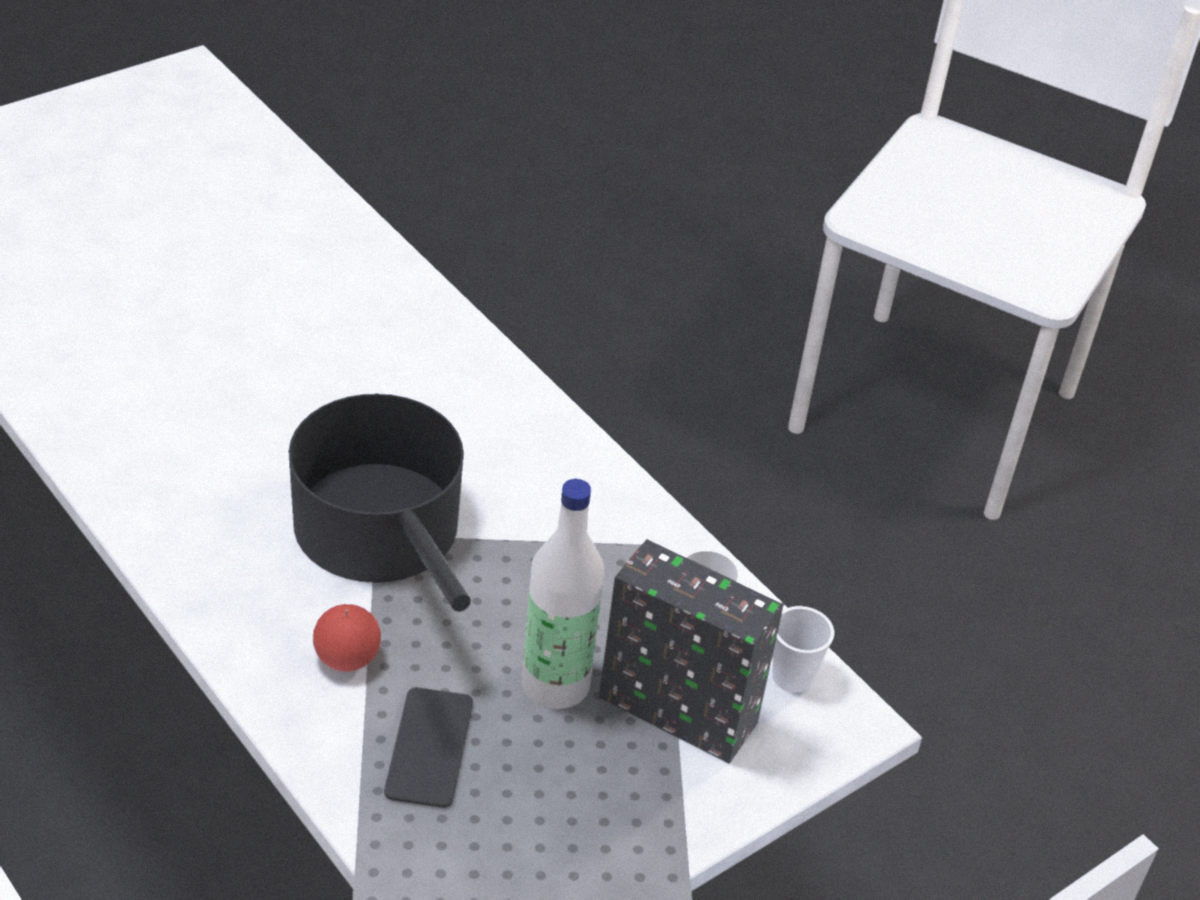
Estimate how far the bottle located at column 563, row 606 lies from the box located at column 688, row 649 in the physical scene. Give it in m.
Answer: Around 0.14 meters
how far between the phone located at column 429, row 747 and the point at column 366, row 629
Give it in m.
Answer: Around 0.15 meters
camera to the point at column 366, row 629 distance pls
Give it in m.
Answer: Around 2.16 meters
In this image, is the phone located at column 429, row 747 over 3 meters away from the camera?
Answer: No
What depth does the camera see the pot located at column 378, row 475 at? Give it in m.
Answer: Around 2.42 meters
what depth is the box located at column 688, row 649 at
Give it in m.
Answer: Around 2.07 meters
